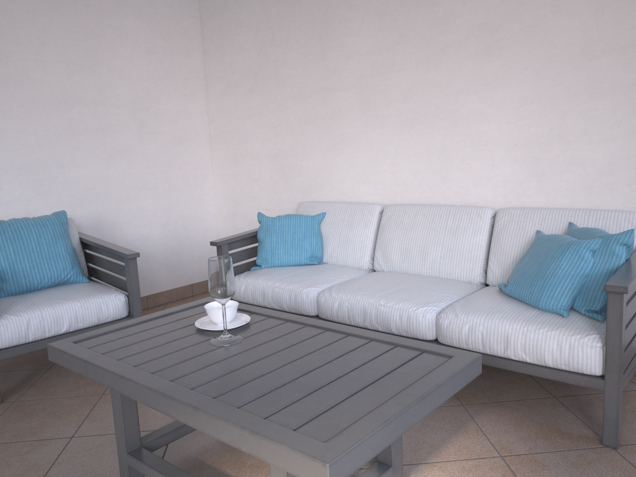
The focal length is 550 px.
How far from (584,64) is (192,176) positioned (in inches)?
111

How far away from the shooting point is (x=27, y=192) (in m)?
3.36

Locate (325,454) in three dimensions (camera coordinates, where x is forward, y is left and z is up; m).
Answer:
(1.12, -0.02, -0.44)

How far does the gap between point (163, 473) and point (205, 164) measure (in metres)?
2.97

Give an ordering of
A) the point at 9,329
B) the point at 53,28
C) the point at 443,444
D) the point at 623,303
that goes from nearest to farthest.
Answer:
the point at 623,303 → the point at 443,444 → the point at 9,329 → the point at 53,28

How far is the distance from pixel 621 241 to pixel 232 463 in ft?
5.43

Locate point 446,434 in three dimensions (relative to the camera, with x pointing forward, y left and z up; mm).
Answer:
(2089, -489, -743)

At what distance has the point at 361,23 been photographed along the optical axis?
130 inches

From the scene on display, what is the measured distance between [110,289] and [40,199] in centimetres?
88

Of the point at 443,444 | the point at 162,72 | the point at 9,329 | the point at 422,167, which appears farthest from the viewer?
the point at 162,72

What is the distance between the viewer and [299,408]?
1.34 m

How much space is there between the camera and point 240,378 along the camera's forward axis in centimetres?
154

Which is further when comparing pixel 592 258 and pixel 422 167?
pixel 422 167

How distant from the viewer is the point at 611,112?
2.50 meters

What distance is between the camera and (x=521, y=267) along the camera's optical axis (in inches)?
93.4

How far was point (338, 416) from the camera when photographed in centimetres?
129

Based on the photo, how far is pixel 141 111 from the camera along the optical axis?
3903mm

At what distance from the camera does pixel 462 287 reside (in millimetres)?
2654

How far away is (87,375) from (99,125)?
2392mm

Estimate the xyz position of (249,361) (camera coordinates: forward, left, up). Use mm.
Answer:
(1658, 207, -371)

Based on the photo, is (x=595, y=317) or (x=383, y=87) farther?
(x=383, y=87)

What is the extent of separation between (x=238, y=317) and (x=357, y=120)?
69.5 inches
